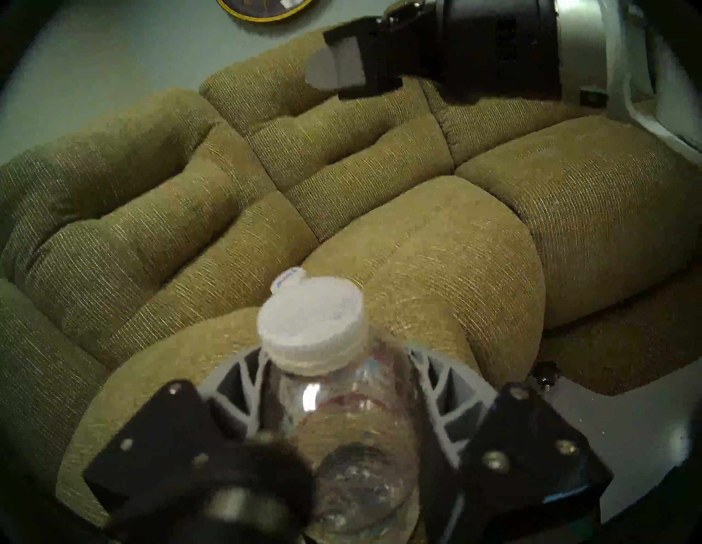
Input: Has the surface at (124, 395) got more than 20 inches of space between it and the camera? Return JSON.
Output: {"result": false}
Input: How far from the camera would you say the surface at (400, 154) is in inches? Return JSON.
Output: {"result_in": 34.5}
Input: How far back from the lens is the surface at (119, 209) in inches? Return JSON.
Output: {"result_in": 20.0}
Input: What is the depth value of the surface at (339, 174) in inches? Return JSON.
Output: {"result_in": 33.4}
Input: In this image, which is closer: the surface at (326, 339) or the surface at (218, 172)? Return JSON.
Output: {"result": "surface at (326, 339)"}
Input: how far away is the surface at (494, 299) from the camera in this shot
Use inches. Return JSON.
Output: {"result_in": 16.9}
